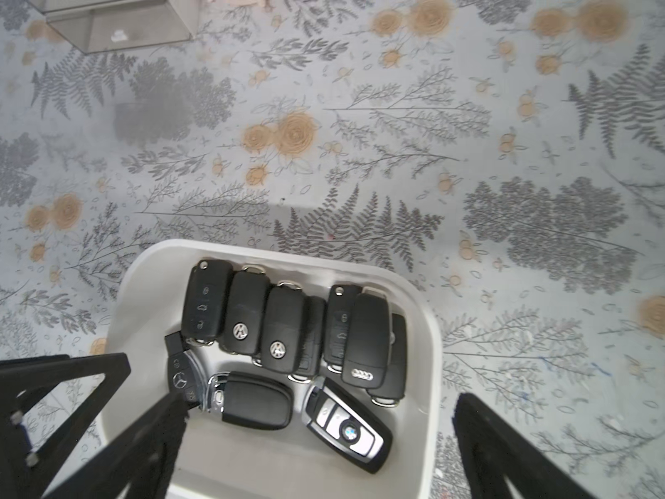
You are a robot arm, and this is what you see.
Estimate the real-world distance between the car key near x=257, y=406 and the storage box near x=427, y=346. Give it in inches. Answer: Just about 6.0 in.
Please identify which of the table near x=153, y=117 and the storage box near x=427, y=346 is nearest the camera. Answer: The nearer one is the storage box.
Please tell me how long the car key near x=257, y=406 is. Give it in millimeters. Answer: Approximately 81 mm.
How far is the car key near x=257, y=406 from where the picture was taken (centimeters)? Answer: It's 24.3 cm away.
